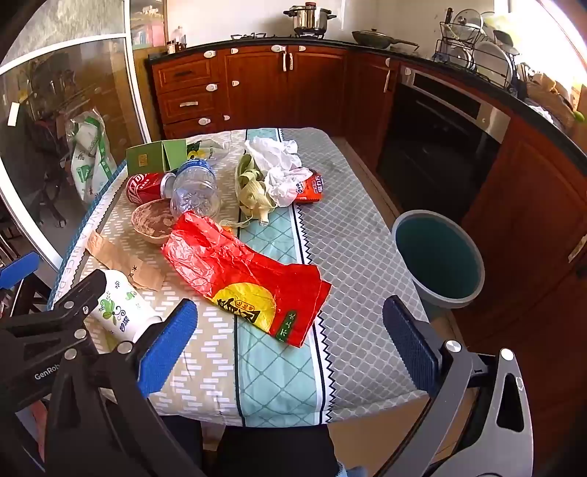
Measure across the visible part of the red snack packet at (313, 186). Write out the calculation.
Physical span ≈ 4.2 cm
Opposite edges: (296, 185), (323, 187)
Apparent span = sqrt((323 - 296)^2 + (187 - 185)^2) = 27 px
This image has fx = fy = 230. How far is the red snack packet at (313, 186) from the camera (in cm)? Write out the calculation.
Depth = focal length * physical span / apparent span = 230 * 4.2 / 27 = 35.8 cm
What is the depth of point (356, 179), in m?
0.412
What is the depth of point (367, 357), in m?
0.205
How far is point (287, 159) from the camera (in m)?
0.354
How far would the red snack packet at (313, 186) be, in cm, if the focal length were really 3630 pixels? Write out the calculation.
Depth = focal length * physical span / apparent span = 3630 * 4.2 / 27 = 564.7 cm
